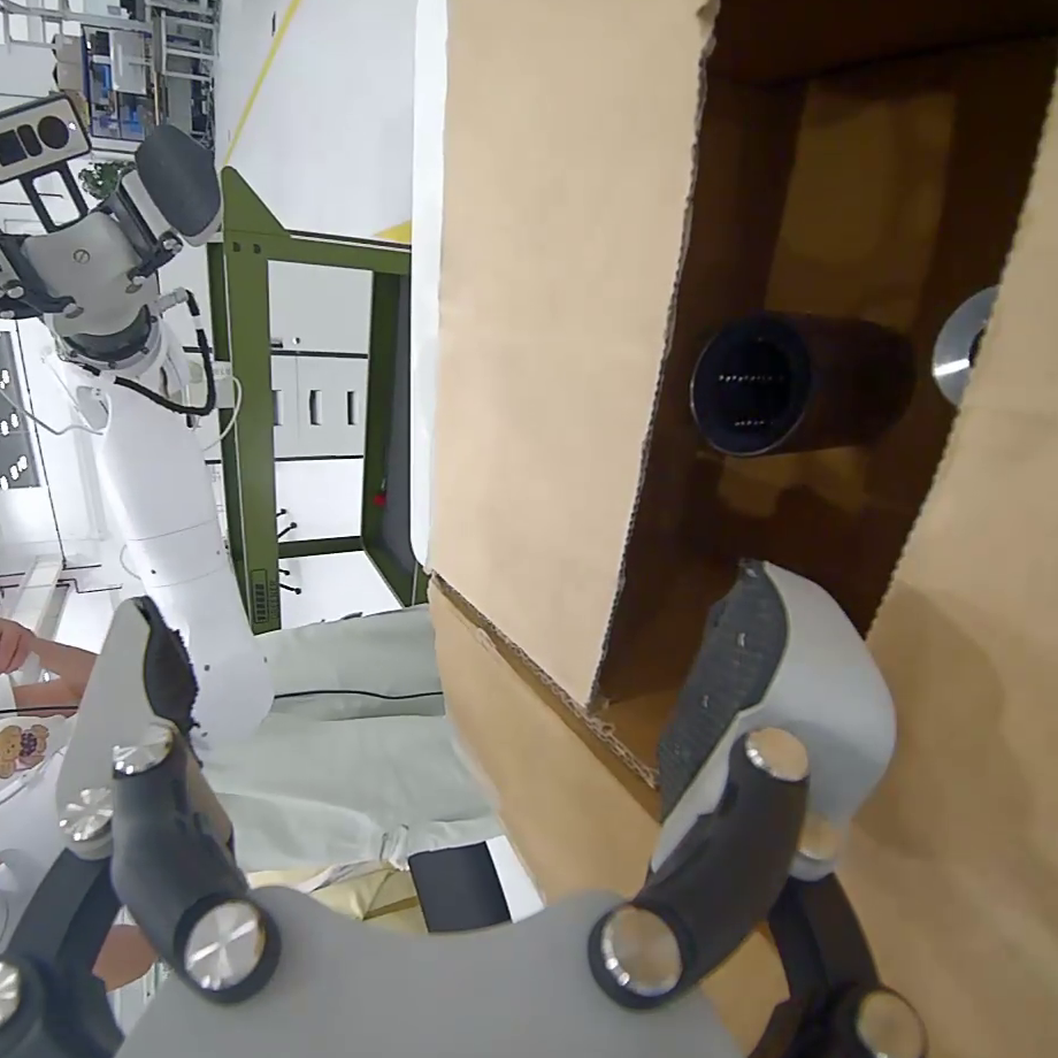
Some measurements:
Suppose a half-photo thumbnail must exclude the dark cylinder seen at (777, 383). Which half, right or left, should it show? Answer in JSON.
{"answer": "left"}
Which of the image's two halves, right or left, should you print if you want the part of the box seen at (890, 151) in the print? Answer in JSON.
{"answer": "right"}
